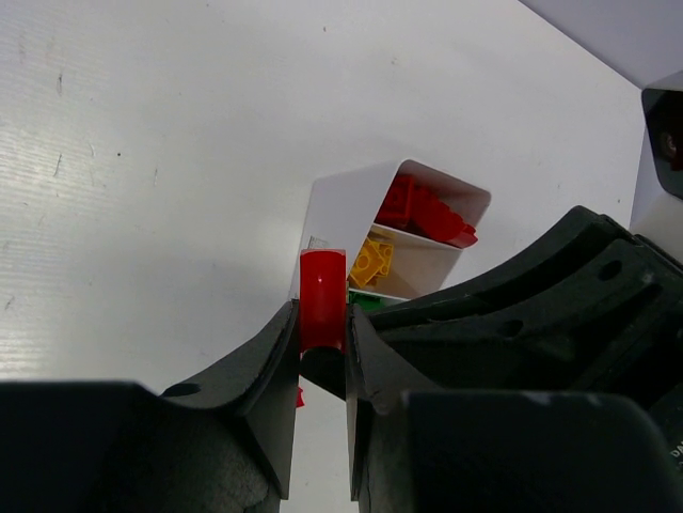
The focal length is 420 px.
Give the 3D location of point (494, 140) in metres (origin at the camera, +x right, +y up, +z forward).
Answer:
(0.191, 0.146, 0.513)

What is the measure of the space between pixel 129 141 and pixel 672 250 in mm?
336

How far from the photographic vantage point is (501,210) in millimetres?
530

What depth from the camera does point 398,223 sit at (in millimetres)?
333

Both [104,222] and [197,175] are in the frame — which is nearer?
[104,222]

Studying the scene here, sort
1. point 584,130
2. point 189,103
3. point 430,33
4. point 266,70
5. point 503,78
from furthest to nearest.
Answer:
point 584,130, point 503,78, point 430,33, point 266,70, point 189,103

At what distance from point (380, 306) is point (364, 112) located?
192 mm

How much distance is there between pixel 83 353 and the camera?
313mm

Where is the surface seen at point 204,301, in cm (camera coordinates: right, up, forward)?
(-11.5, -3.6, 35.5)

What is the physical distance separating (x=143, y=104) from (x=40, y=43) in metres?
0.071

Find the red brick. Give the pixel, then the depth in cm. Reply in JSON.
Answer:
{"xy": [322, 294], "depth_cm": 14.2}

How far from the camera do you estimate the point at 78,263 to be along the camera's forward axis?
1.006ft

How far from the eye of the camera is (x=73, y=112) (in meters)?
0.297

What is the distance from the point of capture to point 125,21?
308 mm

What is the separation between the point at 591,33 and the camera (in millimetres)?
561

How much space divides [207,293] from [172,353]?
0.185 feet

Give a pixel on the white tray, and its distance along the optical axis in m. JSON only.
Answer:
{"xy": [343, 214], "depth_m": 0.334}

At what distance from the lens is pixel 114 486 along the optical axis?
3.0 centimetres

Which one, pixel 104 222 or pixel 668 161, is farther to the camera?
pixel 104 222
